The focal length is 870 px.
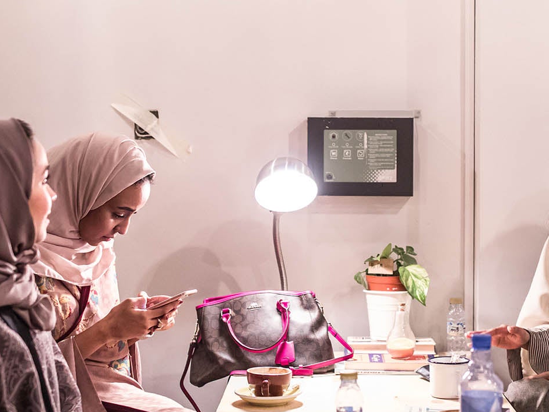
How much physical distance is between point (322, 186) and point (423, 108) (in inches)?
19.8

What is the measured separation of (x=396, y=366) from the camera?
108 inches

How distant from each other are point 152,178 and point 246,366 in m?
0.94

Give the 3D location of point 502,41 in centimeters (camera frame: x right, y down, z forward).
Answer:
(86, -62, 323)

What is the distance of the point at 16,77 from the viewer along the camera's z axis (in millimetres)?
3497

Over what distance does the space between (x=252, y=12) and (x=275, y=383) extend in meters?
1.71

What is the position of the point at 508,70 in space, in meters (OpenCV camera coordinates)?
(0.88, -0.51, 3.23)

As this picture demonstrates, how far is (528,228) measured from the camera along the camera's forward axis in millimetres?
3238

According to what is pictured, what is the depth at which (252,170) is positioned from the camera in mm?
3457

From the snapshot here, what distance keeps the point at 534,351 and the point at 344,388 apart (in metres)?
1.18

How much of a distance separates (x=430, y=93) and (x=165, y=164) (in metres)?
1.08

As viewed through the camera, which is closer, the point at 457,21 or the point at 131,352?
the point at 131,352

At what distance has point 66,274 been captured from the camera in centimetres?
252

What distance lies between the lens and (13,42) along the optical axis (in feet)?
11.5

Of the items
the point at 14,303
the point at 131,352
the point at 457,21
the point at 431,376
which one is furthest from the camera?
the point at 457,21

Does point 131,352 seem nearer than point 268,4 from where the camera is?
Yes

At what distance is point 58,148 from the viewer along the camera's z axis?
275 centimetres

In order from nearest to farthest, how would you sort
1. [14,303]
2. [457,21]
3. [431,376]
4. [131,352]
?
[14,303] < [431,376] < [131,352] < [457,21]

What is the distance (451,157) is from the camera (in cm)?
339

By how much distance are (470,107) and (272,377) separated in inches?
63.0

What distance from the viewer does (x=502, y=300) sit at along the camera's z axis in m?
3.27

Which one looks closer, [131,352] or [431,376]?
[431,376]

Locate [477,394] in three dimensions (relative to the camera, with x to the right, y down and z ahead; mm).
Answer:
(382, 354, 1636)
